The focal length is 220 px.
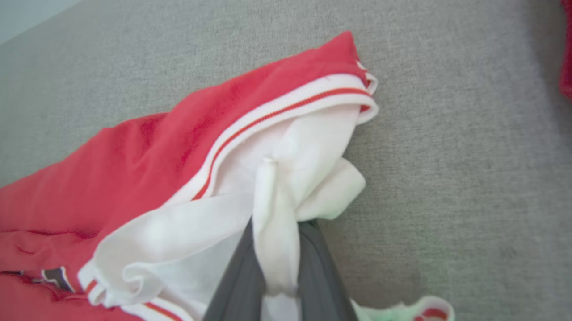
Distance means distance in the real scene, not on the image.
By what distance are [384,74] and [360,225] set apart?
83 millimetres

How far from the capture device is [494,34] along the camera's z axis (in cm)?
11.1

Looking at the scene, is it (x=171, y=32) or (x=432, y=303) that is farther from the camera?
(x=171, y=32)

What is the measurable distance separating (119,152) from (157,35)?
0.383ft

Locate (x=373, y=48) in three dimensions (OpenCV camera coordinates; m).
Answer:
(0.051, -0.075, 0.127)

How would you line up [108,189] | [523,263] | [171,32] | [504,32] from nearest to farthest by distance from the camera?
[523,263], [504,32], [108,189], [171,32]

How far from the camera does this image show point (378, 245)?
0.345ft

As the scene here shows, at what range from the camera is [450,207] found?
0.100 m

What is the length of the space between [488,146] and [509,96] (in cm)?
2.8

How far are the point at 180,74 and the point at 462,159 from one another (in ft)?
0.617

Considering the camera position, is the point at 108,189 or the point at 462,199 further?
the point at 108,189

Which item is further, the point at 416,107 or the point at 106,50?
the point at 106,50

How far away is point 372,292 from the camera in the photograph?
0.102 m

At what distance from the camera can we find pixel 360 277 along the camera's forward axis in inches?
4.14

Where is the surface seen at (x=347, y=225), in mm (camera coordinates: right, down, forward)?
(31, 24, 111)

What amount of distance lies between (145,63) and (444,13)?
21.6 centimetres

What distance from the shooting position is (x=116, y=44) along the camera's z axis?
0.653 feet

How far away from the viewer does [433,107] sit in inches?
4.36

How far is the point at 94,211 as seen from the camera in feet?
0.468

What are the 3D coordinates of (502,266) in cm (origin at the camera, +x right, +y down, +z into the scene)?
(9.3, 3.8, 9.1)

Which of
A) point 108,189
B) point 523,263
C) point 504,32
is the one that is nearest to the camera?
point 523,263

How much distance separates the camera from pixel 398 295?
99 millimetres
